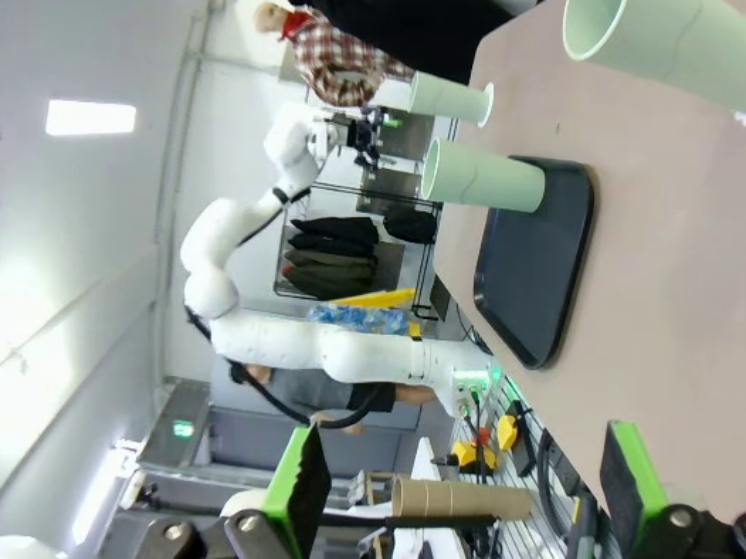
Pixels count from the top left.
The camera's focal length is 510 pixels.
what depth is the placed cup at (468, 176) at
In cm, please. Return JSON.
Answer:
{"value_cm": 65.4}
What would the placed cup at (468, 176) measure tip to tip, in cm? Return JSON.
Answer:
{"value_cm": 16.8}
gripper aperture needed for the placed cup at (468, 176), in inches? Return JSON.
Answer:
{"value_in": 2.8}
